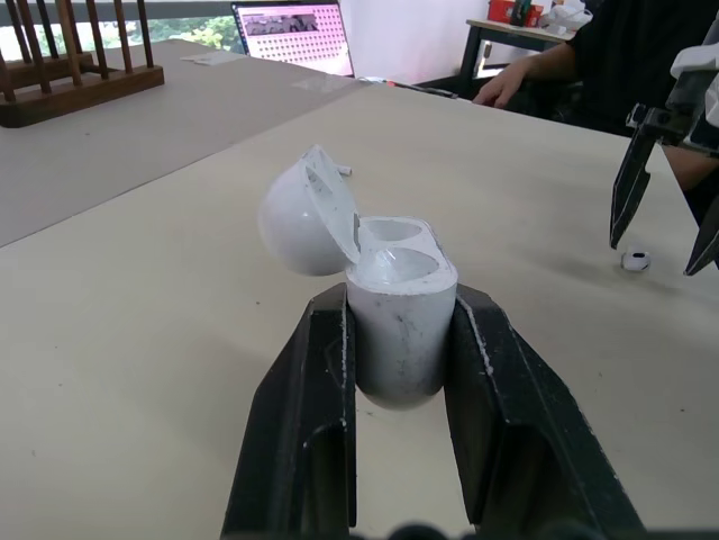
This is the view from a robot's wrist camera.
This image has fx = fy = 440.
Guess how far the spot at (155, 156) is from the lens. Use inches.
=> 13.6 inches.
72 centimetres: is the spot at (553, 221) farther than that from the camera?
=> No
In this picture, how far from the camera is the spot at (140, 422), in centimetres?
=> I'd estimate 15.5 centimetres.
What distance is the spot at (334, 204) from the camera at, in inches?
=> Estimated at 3.3 inches.
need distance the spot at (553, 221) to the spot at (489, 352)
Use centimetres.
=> 29.1 centimetres or so.
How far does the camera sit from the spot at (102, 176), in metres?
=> 0.308 metres, roughly.
